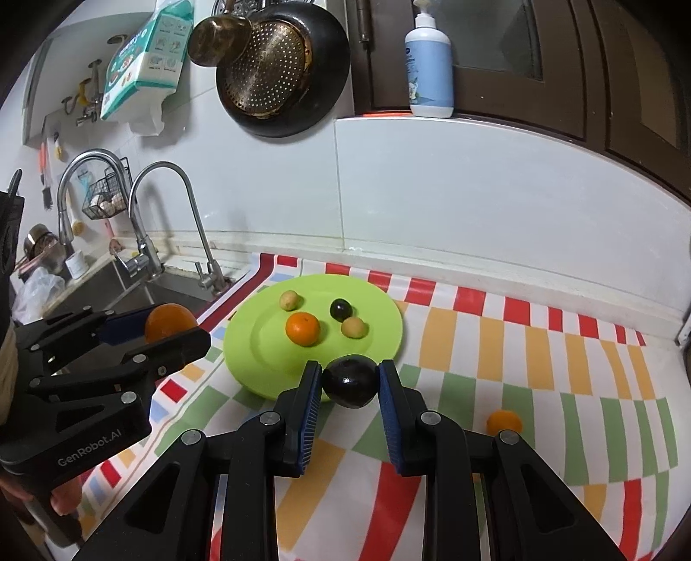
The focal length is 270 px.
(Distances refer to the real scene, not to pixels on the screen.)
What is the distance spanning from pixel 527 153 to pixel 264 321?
16.00 inches

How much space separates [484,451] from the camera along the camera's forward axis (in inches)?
2.45

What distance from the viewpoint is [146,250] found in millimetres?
503

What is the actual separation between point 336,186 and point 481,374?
12.40 inches

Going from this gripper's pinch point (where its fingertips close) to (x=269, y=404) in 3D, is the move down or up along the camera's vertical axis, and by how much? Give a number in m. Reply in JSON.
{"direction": "down", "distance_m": 0.074}

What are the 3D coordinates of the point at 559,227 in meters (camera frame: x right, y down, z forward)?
(0.284, -0.094, 0.268)

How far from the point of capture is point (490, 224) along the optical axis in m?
0.312

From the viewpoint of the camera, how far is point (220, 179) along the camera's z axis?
0.428 m

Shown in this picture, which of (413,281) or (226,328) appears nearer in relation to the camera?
(226,328)

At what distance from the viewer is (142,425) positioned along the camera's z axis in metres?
0.068

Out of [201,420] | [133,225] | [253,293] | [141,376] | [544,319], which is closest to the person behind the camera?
[141,376]

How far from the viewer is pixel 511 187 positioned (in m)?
0.271

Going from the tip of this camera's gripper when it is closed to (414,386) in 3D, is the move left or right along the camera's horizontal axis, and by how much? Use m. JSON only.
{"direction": "right", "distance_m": 0.067}

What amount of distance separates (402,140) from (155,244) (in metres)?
0.723

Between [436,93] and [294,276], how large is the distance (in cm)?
35.7

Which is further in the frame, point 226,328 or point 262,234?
point 262,234

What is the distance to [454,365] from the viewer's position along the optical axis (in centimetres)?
27.5

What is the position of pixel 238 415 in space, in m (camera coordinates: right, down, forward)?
(-0.114, 0.122, 0.237)

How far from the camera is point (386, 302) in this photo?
34.3cm

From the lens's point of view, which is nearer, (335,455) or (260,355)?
(335,455)

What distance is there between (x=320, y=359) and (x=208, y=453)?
0.754ft

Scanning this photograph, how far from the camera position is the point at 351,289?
0.377 m

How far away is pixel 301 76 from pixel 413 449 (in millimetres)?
367

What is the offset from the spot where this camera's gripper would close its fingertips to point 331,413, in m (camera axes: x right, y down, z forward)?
(-0.019, 0.076, 0.110)

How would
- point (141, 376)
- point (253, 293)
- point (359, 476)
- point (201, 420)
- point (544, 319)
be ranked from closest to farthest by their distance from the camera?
point (141, 376) → point (359, 476) → point (201, 420) → point (544, 319) → point (253, 293)

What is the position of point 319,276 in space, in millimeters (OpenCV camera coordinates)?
(-45, -30, 402)

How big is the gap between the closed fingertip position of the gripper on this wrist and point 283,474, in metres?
0.068
